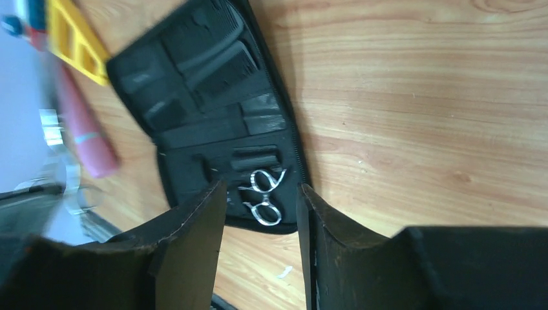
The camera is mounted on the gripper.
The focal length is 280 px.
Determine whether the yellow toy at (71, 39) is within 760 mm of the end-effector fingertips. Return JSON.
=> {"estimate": true}
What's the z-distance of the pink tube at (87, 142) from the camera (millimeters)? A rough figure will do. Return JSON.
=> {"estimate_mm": 435}
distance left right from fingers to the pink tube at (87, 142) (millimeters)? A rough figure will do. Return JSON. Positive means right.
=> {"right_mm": -286}
